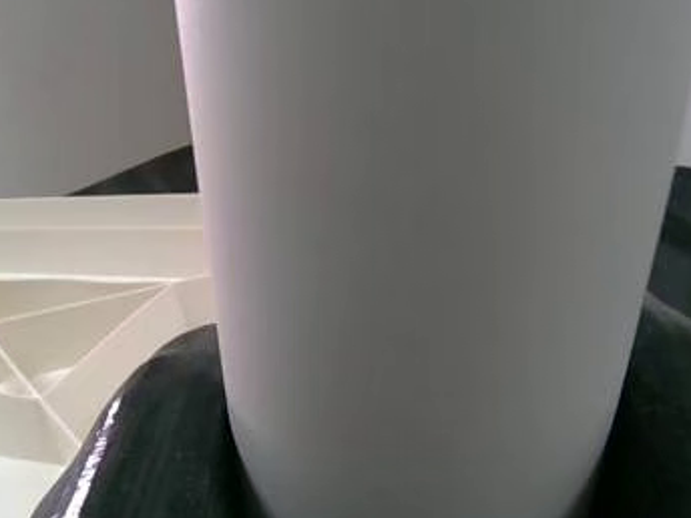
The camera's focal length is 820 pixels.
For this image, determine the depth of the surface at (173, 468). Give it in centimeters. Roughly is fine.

Approx. 6 cm

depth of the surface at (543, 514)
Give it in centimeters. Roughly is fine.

Approx. 7 cm

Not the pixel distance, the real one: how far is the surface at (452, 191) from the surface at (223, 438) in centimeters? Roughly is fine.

Approx. 3 cm

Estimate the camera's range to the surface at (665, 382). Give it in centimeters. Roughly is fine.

Approx. 7 cm

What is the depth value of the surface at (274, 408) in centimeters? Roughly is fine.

Approx. 6 cm

